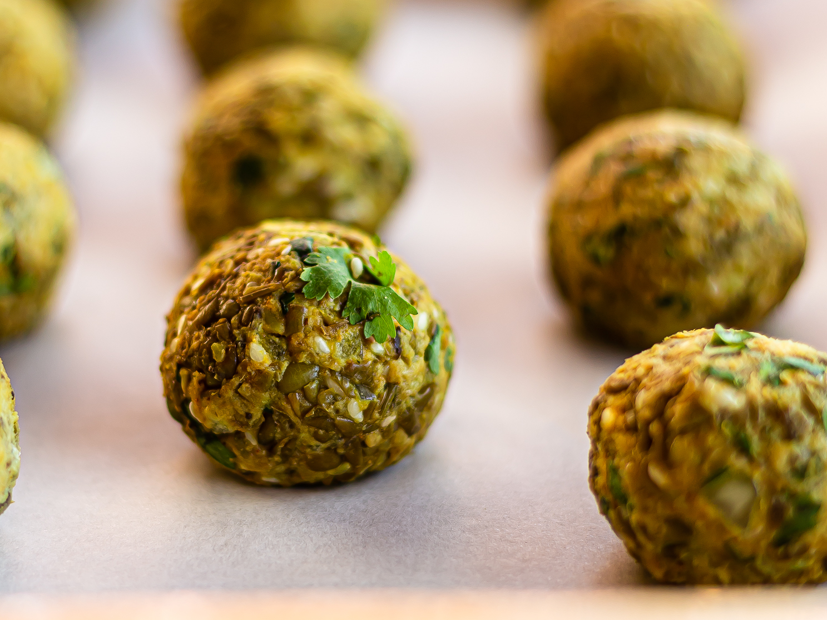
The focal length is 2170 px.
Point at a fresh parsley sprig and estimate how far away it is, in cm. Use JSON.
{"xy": [358, 292], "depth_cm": 32.0}
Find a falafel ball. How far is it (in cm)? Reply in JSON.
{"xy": [306, 355], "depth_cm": 31.7}
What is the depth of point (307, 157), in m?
0.382
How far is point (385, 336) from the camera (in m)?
0.319
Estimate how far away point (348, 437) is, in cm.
32.2
